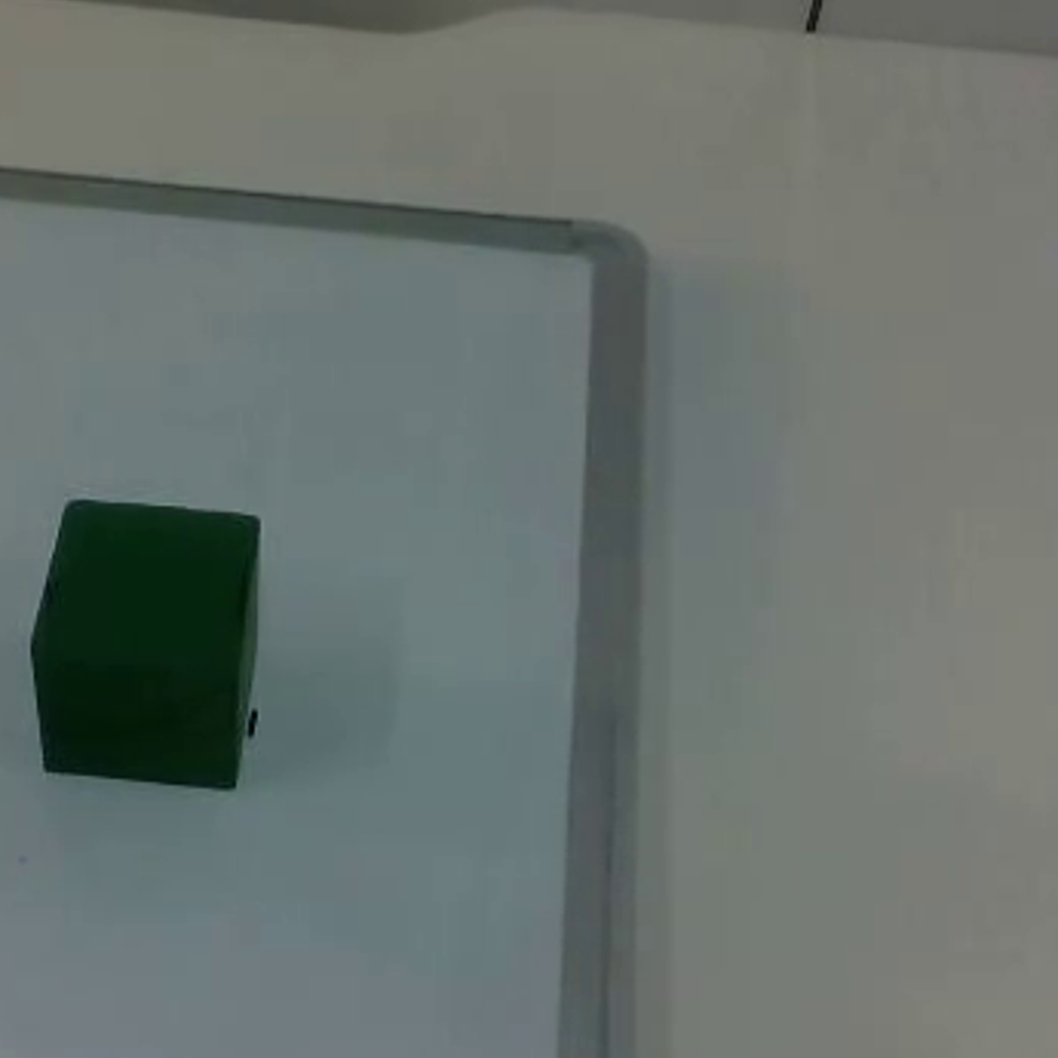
Prompt: Would the green cube seen at <142, 648> be narrow enough for fingers opened to 3.7 centimeters?
Response: No.

Prompt: Centring the green cube seen at <142, 648> horizontally in the frame: does it need to travel right or left?
Response: Right.

